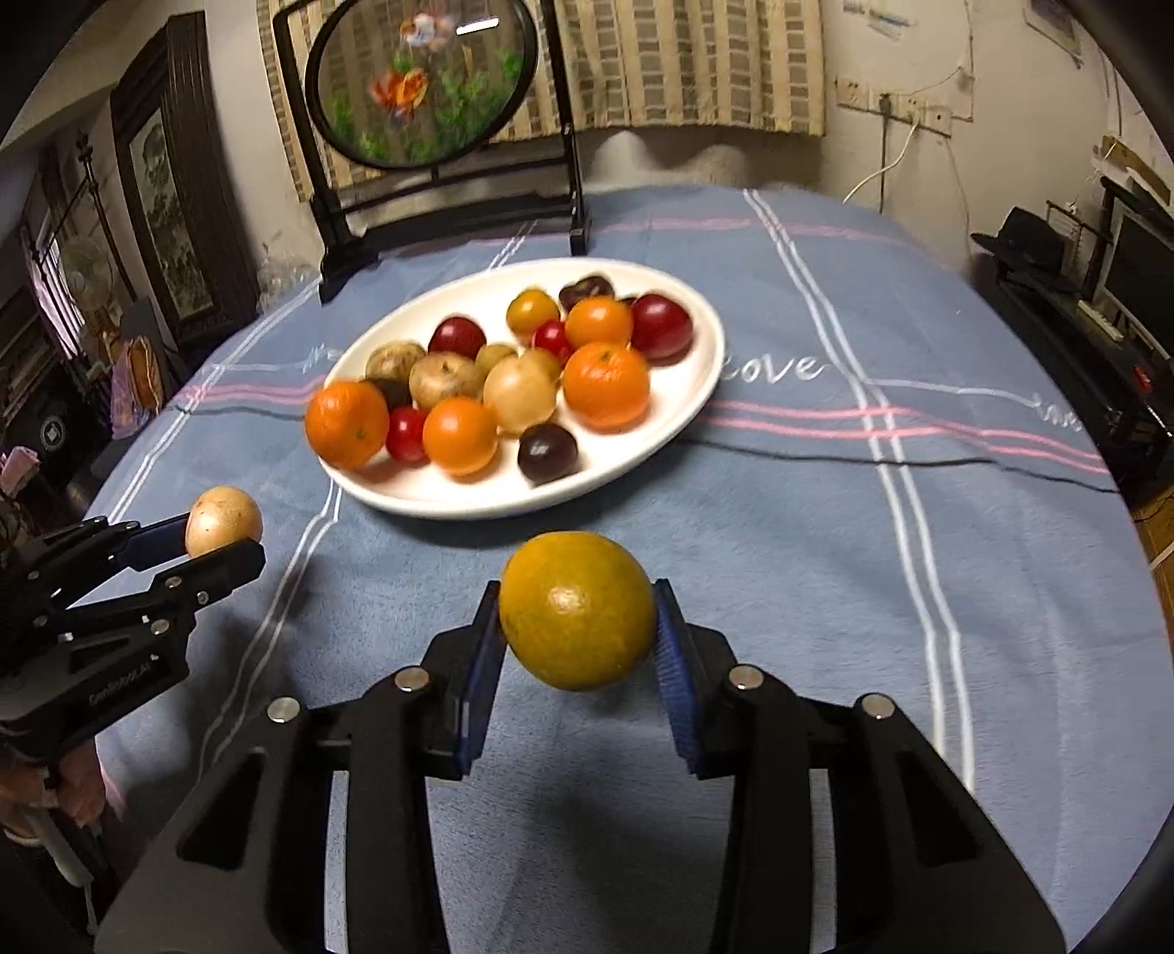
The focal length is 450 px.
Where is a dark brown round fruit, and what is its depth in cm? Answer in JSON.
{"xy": [548, 448], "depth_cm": 20.0}
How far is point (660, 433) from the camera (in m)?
0.190
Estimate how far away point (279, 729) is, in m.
0.055
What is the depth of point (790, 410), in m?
0.232
